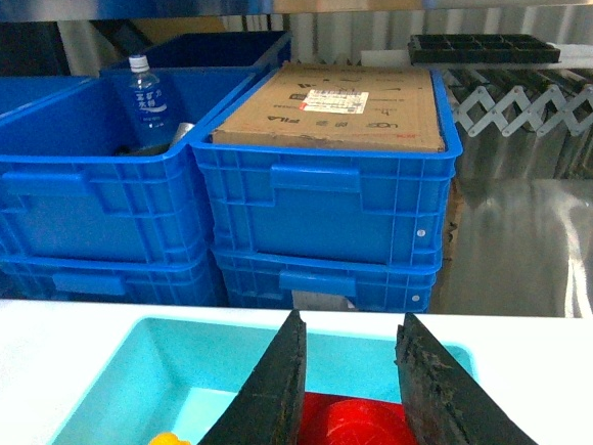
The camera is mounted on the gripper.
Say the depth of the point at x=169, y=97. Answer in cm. Around 81.1 centimetres.
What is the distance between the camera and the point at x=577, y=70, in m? Depth: 1.352 metres.
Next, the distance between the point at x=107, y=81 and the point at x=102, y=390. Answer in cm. It comes to 68.1 centimetres.
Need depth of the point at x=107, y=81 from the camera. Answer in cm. Close to 83.8 centimetres.
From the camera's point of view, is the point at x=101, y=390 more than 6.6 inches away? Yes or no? yes
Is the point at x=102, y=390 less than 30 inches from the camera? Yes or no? yes
